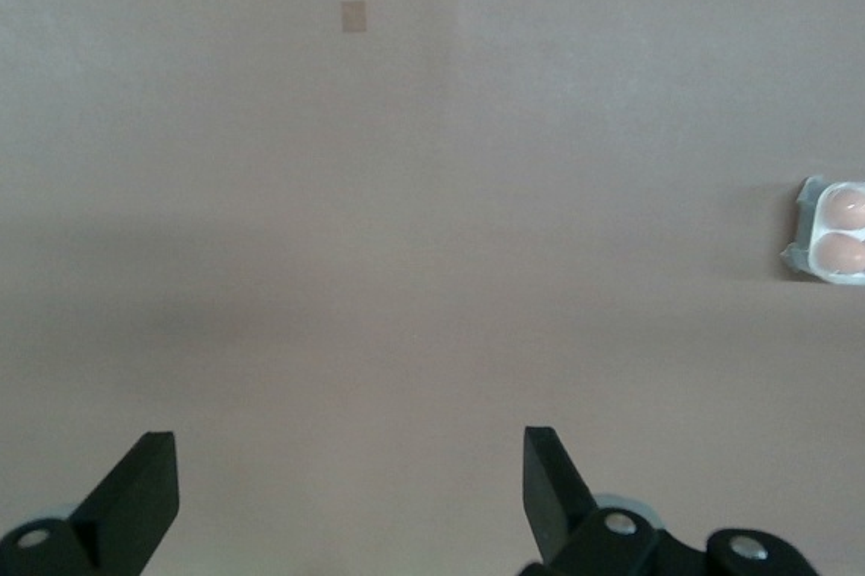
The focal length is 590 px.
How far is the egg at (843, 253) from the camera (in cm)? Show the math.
Actual size ≈ 3.7 cm
Edge pixels: (840, 273), (846, 235)
Size in pixels = √((846 - 840)² + (273 - 235)²) = 38 px
Depth = focal length · actual size / size in pixels = 590 · 3.7 / 38 = 57.4 cm
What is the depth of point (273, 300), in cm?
61.5
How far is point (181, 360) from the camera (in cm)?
62.2
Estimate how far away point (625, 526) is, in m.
0.107
